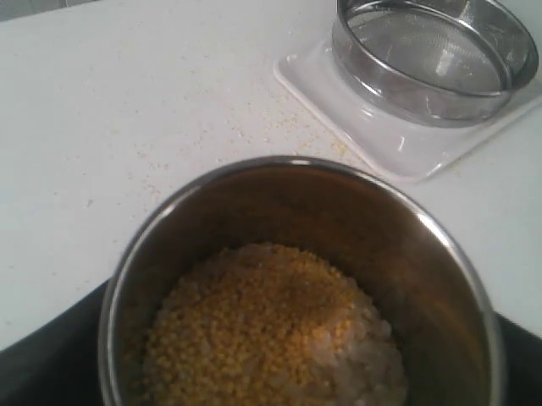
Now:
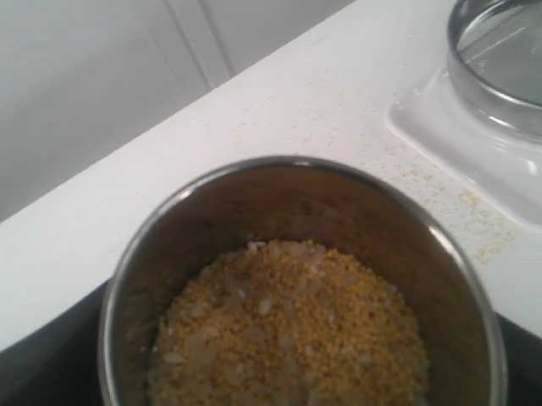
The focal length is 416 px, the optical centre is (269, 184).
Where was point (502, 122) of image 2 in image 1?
[372, 90]
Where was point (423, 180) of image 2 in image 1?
[302, 127]
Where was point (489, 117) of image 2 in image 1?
[362, 84]
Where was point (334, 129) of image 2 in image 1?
[224, 69]
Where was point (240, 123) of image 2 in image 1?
[122, 41]
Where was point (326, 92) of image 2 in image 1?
[219, 35]
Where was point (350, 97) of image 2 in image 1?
[242, 45]
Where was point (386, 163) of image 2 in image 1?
[271, 108]
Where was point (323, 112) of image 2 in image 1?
[214, 51]
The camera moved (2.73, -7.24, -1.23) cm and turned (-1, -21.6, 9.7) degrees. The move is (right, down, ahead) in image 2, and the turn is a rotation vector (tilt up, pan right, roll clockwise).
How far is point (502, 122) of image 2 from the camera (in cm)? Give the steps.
Same point in image 1: (372, 90)
Lens distortion: small
Corrected for the turn = (372, 90) rotated by (1, 21.6, -9.7) degrees = (543, 30)
Shift in y = 30 - 122 = -92 px
Pixels from centre = 30 - 184 = -154 px
Depth = (focal length * move down - pixels from centre * move ahead) / shift = (416 * (-7.24) - (-154) * (-1.23)) / (-92) = (-3011.84 - 189.42) / (-92) = -3201.26 / (-92) = 34.8 cm
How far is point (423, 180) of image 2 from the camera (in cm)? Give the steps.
Same point in image 1: (302, 127)
Lens distortion: small
Corrected for the turn = (302, 127) rotated by (1, 21.6, -9.7) degrees = (460, 94)
Shift in y = 94 - 180 = -86 px
Pixels from centre = 94 - 184 = -90 px
Depth = (focal length * move down - pixels from centre * move ahead) / shift = (416 * (-7.24) - (-90) * (-1.23)) / (-86) = (-3011.84 - 110.7) / (-86) = -3122.54 / (-86) = 36.3 cm
